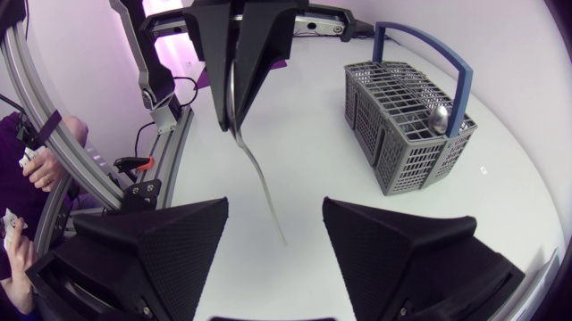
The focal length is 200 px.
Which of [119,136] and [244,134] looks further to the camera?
[119,136]

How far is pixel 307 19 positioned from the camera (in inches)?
4.69

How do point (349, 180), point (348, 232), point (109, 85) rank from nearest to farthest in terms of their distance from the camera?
1. point (348, 232)
2. point (349, 180)
3. point (109, 85)

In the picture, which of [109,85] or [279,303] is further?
[109,85]

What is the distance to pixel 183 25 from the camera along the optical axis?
0.387 ft

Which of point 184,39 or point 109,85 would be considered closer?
point 109,85

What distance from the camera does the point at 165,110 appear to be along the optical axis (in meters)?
0.43

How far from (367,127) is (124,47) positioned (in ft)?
6.20

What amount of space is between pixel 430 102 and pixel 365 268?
0.898 ft

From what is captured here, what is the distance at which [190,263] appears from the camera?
6.5cm

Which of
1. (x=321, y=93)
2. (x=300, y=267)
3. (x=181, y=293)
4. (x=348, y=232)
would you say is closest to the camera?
(x=181, y=293)

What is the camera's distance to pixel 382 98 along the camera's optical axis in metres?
0.25

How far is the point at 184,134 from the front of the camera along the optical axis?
0.47 m

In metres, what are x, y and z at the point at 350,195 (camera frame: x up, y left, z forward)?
(-0.069, -0.111, 0.291)

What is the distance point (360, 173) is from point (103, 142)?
1632 mm

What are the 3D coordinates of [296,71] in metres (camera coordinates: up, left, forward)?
(0.256, -0.060, 0.625)

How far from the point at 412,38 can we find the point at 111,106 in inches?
77.14

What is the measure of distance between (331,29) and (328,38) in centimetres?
89.6

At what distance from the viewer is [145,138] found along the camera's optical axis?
1600mm

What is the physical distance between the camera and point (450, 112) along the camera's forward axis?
0.703 feet

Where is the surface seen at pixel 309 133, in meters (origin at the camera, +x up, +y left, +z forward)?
(0.034, -0.064, 0.405)

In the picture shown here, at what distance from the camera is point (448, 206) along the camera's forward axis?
231 mm

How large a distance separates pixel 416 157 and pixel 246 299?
276mm
